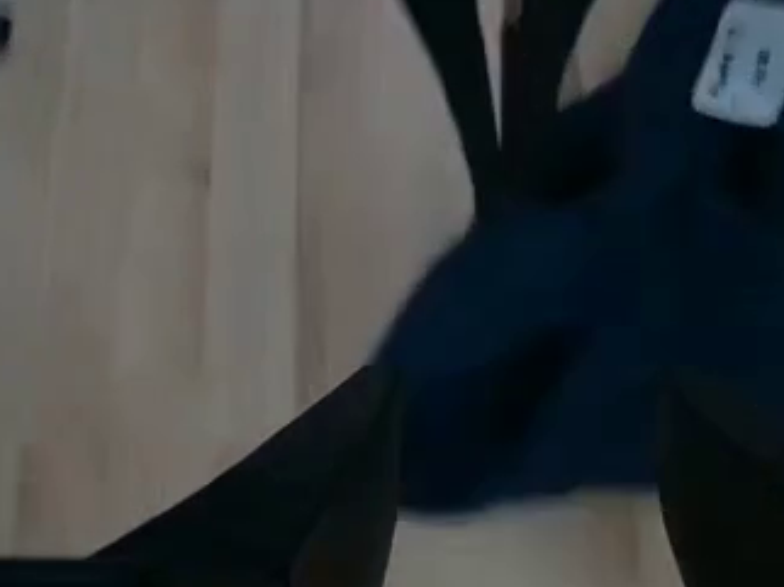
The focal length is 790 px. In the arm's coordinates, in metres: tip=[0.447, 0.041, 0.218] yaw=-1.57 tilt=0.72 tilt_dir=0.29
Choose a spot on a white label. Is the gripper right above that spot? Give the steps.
White label: pixel (753, 64)
Spot straight below the gripper: (608, 478)
Gap right in the image ≈ 0.069 m
Gap up in the image ≈ 0.161 m
Image right, in the arm's axes = (cos(yaw), sin(yaw)) = (cos(-1.57), sin(-1.57)) = (0.001, -1.000)
Image up, in the arm's axes = (-sin(yaw), cos(yaw)) = (1.000, 0.001)
Move = gap right × image right + gap up × image up = 0.069 × (0.001, -1.000) + 0.161 × (1.000, 0.001) = (0.161, -0.069) m
Goal = tip + move = (0.447, 0.041) + (0.161, -0.069) = (0.608, -0.028) m
Distance to move = √(0.161² + (-0.069)²) = 0.175 m
Lined up (within 0.02 m)? 0.175 ≥ 0.02, so no
